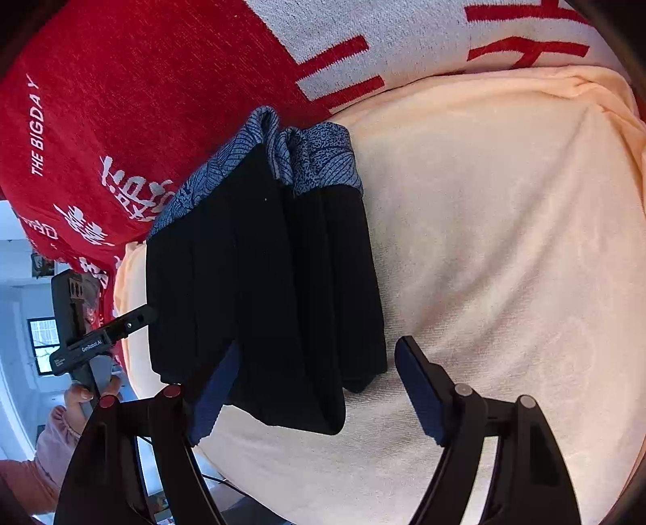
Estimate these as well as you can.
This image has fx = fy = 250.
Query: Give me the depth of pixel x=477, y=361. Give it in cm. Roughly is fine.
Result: 11 cm
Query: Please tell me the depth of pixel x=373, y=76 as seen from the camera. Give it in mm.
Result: 117 mm
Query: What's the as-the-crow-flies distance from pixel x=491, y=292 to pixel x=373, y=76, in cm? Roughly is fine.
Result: 14 cm
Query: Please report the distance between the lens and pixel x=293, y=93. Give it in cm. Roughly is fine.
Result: 13 cm
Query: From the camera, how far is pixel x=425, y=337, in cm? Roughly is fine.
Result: 13 cm
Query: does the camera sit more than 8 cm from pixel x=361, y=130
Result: yes
